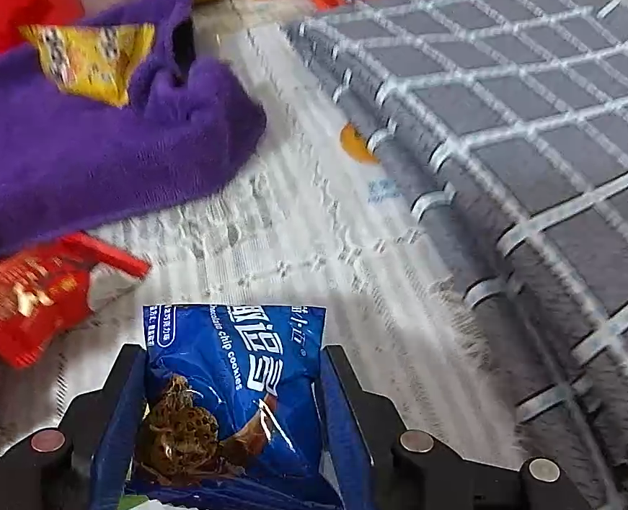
Judging from the image, how far is the point at column 104, row 366 from the point at column 113, row 181 (cm)? A rough figure will do. Digits only. -> 8
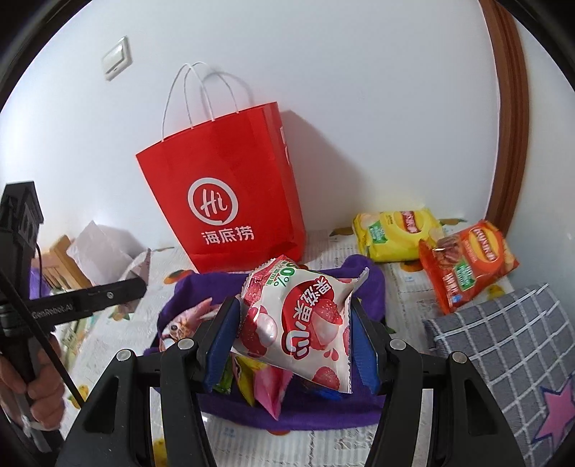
Judging from the image, how far is the point at column 327, row 422 from the point at column 276, row 424 (cm)? A rough figure will do. Digits only. -> 5
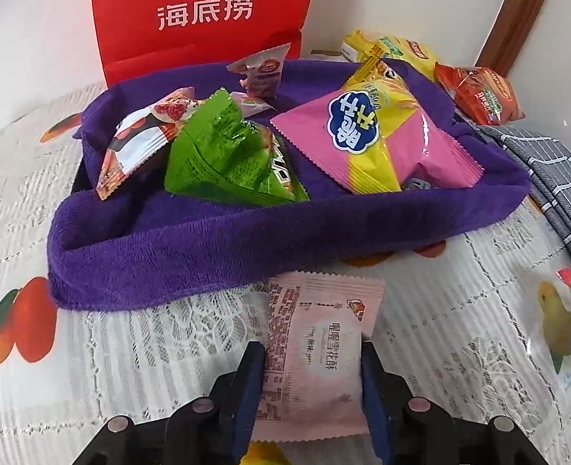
Judging from the image, how far is the point at column 404, row 107 from the point at column 364, row 28 (cm)? A rough figure will do. Digits only. -> 38
